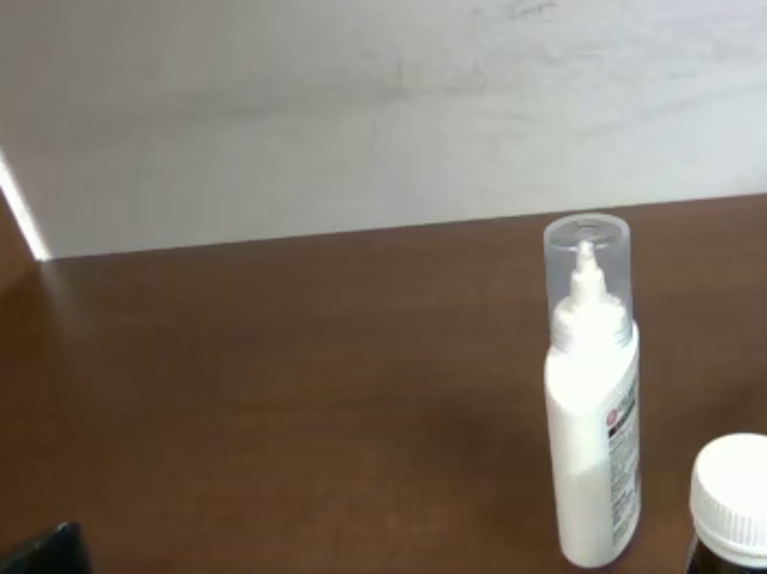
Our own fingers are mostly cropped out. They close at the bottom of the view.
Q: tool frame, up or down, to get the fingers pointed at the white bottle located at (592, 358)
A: Down
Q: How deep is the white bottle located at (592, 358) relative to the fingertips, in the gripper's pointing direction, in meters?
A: Approximately 0.142 meters
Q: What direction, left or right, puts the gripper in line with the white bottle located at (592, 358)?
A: Right
